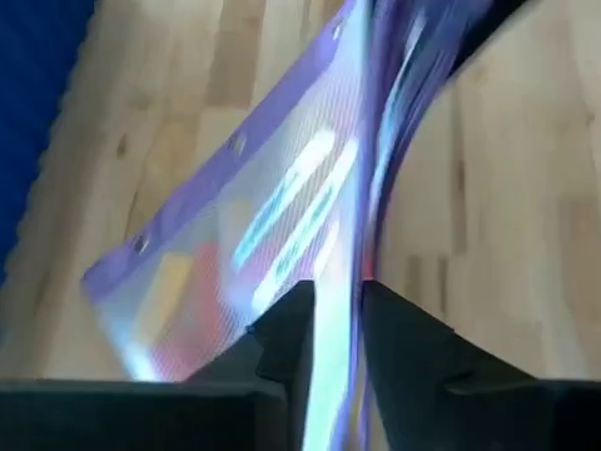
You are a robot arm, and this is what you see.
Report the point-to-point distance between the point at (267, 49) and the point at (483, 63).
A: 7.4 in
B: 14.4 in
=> A
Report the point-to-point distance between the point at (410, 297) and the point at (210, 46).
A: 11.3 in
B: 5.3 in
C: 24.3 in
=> A
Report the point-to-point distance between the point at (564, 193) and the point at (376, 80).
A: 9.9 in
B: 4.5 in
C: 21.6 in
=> A
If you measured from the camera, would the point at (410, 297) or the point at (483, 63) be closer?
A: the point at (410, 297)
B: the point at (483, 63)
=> A
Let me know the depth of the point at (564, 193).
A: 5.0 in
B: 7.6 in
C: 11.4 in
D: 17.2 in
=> C
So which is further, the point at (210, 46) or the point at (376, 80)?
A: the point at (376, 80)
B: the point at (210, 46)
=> B
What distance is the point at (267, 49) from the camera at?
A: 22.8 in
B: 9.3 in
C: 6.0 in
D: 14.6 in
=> D
